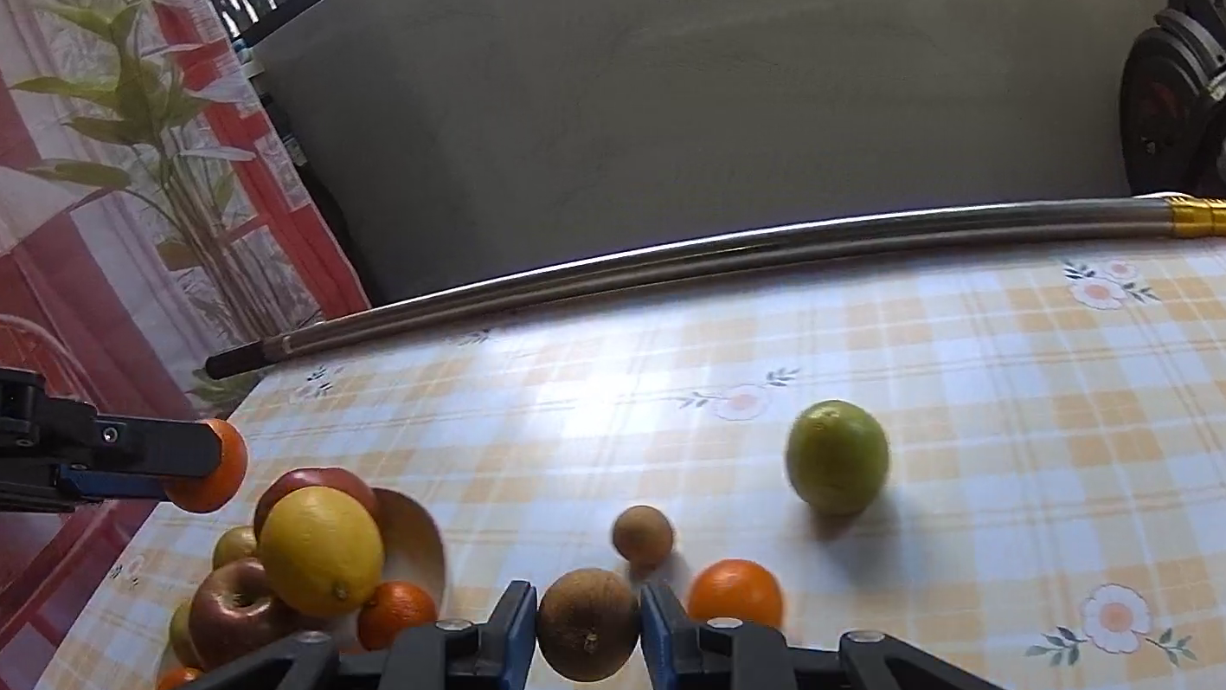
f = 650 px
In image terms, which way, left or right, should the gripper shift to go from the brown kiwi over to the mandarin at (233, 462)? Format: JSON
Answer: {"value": "left"}
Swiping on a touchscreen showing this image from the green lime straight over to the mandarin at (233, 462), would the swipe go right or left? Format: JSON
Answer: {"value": "left"}
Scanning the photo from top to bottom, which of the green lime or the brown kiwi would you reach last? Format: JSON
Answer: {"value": "the brown kiwi"}
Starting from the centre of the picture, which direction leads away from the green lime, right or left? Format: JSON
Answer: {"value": "left"}
